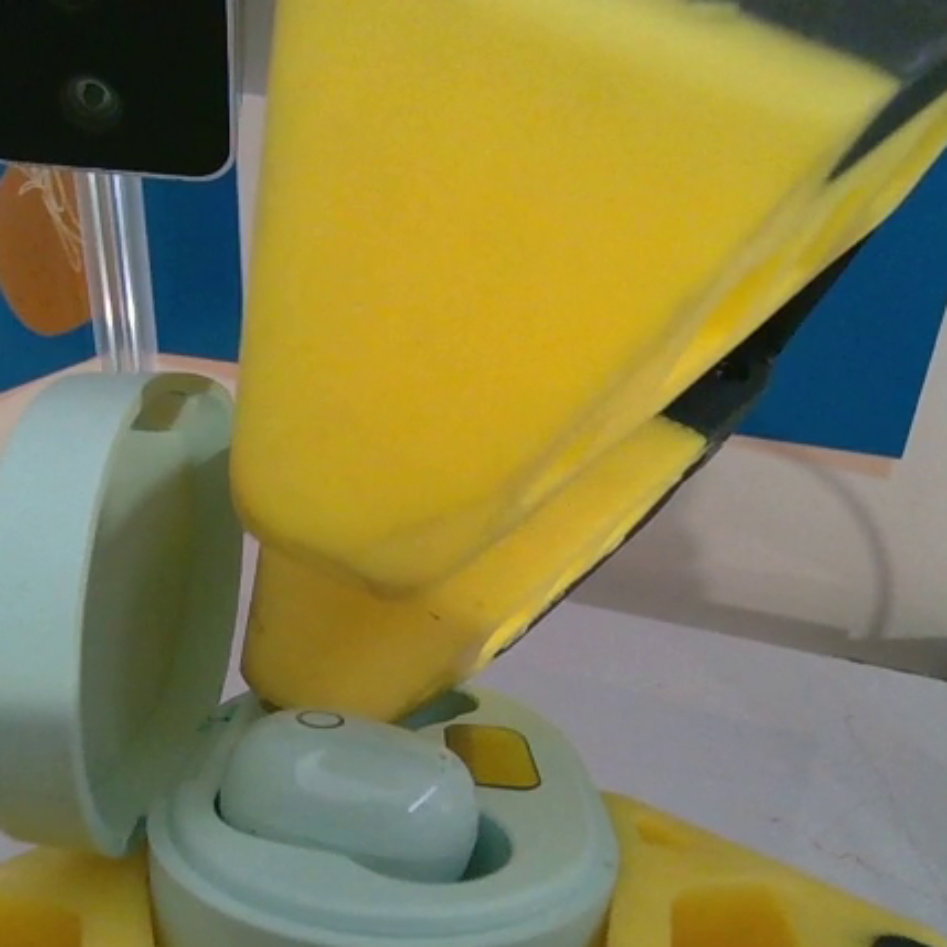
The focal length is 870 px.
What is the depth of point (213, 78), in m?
0.127
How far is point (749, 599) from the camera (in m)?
0.685
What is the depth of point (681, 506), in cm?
67.7
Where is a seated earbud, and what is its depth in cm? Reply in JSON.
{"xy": [374, 793], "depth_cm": 6.6}
